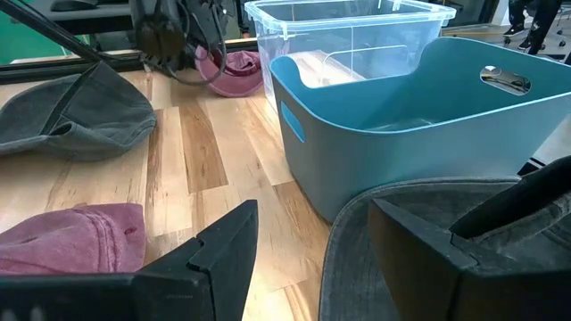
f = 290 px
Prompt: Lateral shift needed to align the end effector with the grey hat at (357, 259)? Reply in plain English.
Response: Measured sideways from the fingers, the position of the grey hat at (357, 259) is 4.1 cm right.

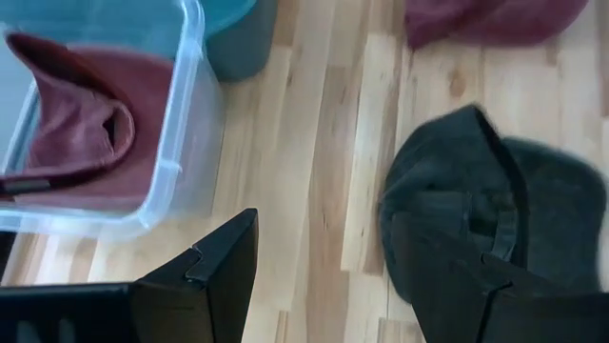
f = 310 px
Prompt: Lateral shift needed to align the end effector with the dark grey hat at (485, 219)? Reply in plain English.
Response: Measured sideways from the fingers, the position of the dark grey hat at (485, 219) is 17.4 cm right.

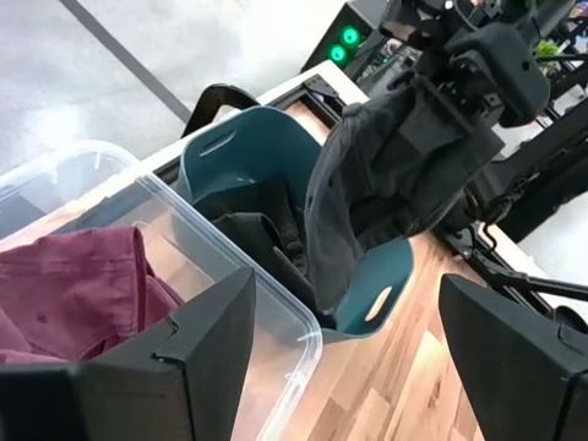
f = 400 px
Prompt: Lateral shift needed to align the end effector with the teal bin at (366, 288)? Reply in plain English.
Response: Measured sideways from the fingers, the position of the teal bin at (366, 288) is 4.3 cm right.

